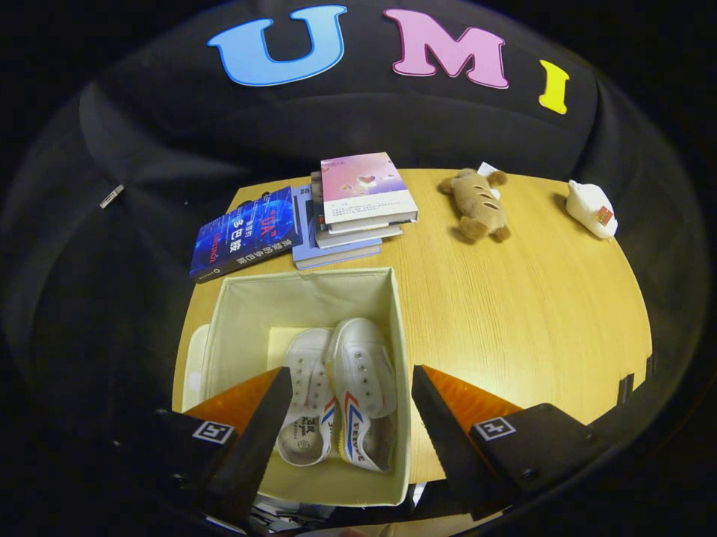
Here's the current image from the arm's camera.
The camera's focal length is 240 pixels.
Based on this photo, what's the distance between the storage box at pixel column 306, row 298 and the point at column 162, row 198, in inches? approx. 29.1 inches
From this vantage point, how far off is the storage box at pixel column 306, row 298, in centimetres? approx. 30.1 centimetres
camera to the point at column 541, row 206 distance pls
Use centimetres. approx. 51.9 centimetres
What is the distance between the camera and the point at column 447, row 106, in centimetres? approx. 49.0 centimetres
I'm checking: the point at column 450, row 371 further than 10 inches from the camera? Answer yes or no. yes
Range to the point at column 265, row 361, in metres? approx. 0.339 metres
